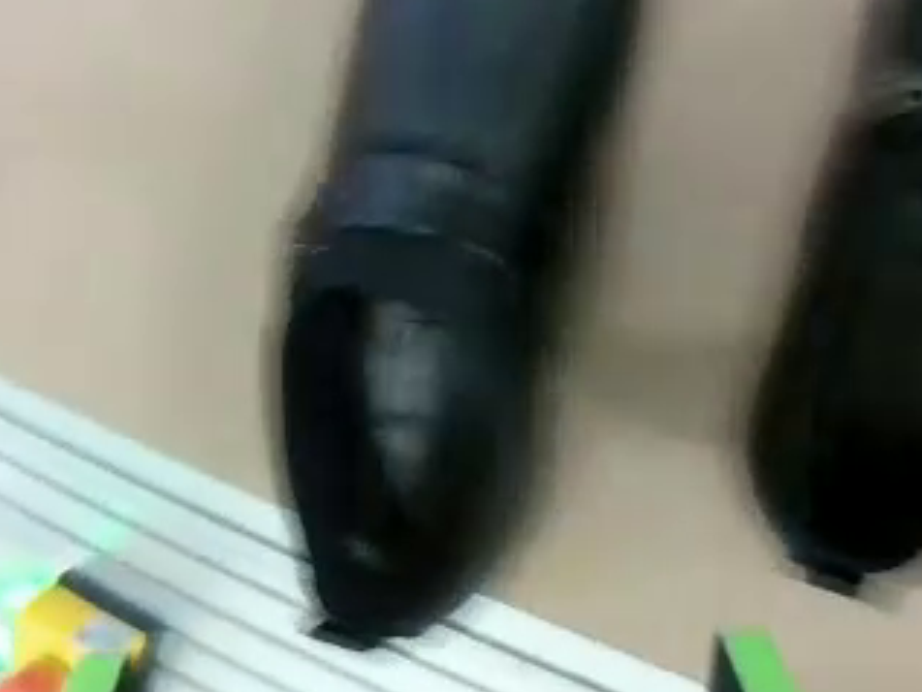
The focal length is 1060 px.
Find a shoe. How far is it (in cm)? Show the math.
Location: (490, 42)
Endpoints: (334, 155), (575, 209)
Size in the image = sqrt((575 - 334)**2 + (209 - 155)**2) = 247 px
Real size ~ 6.5 cm
Depth = focal length * real size / size in the image = 1060 * 6.5 / 247 = 27.9 cm
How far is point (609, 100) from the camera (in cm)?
30.9
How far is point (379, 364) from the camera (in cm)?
26.8
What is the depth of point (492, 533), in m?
0.277
